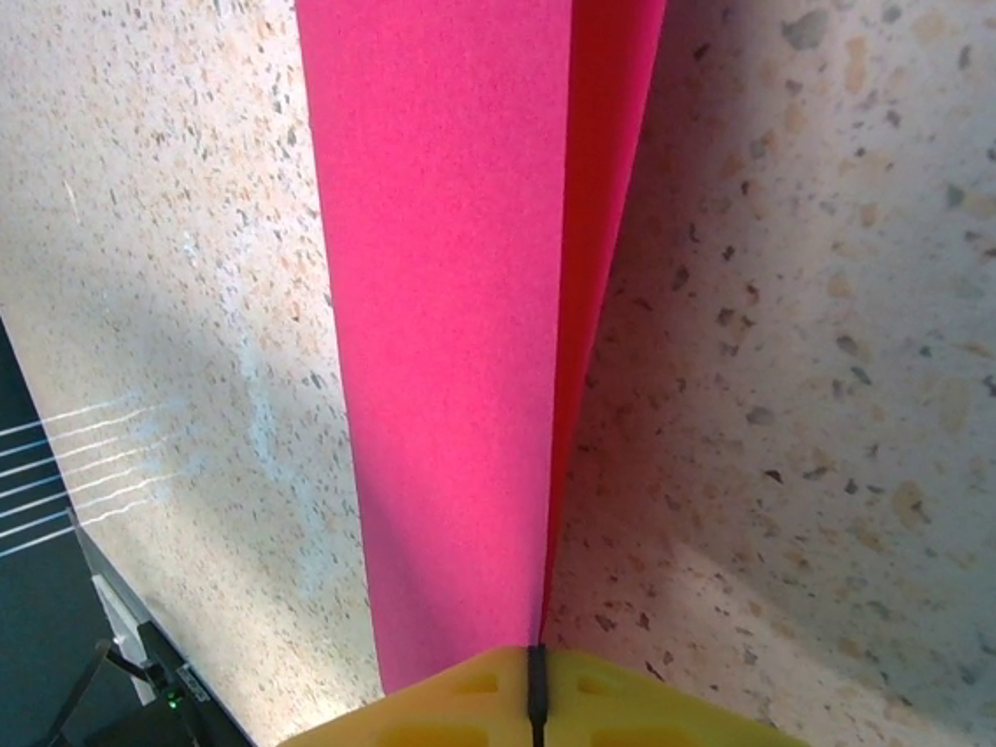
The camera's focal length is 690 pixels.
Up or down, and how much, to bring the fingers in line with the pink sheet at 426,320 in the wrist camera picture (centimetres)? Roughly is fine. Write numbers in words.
three centimetres up
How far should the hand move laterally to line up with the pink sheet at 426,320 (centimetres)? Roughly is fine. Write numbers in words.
two centimetres left
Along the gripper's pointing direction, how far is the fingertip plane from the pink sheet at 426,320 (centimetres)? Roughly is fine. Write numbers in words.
five centimetres
